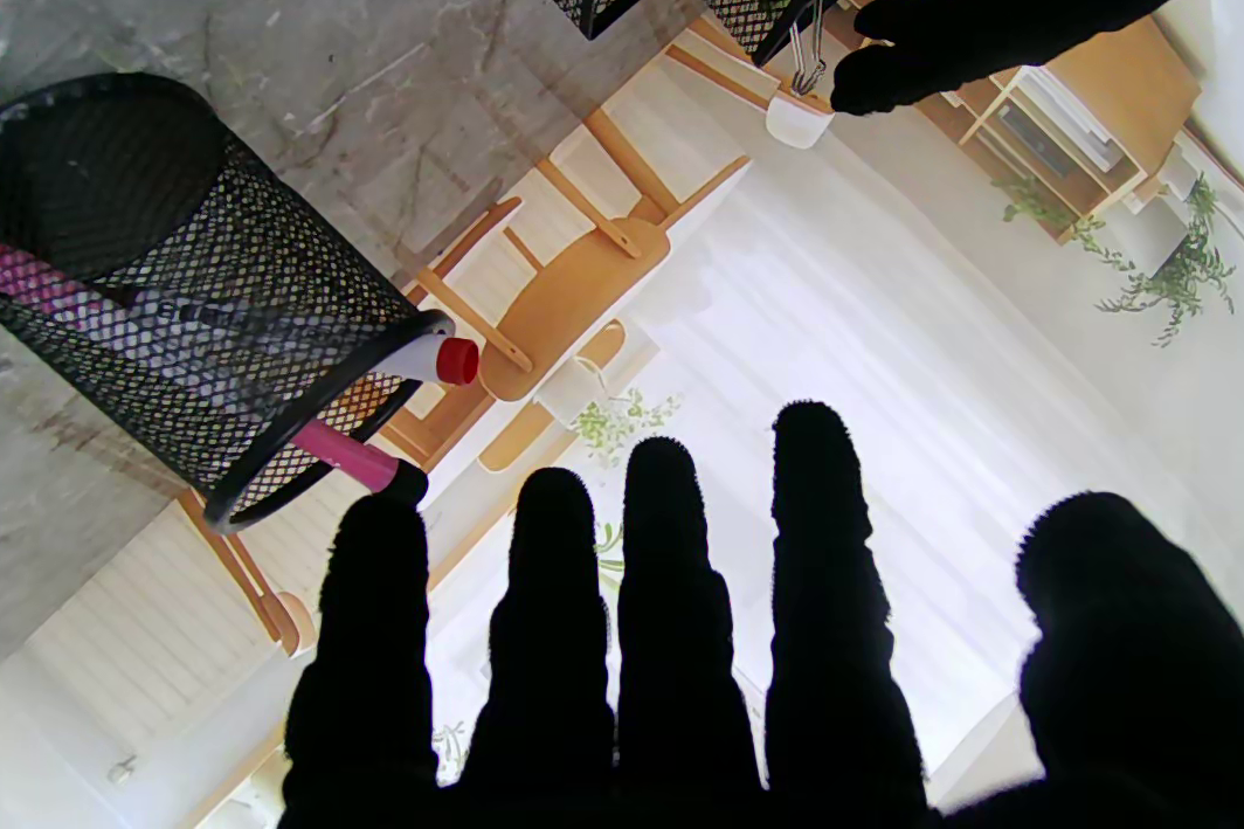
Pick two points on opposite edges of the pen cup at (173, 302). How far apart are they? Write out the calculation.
Real size ≈ 7.8 cm
Edges: (85, 397), (284, 183)
Apparent size = sqrt((284 - 85)^2 + (397 - 183)^2) = 292 px
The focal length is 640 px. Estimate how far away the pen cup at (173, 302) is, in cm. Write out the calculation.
Distance from the camera = focal length * real size / apparent size = 640 * 7.8 / 292 = 17.1 cm
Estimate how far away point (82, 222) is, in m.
0.160
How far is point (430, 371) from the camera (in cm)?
18.3
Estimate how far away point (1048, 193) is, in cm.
51.5
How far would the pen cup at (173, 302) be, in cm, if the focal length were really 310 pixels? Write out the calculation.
Distance from the camera = focal length * real size / apparent size = 310 * 7.8 / 292 = 8.3 cm
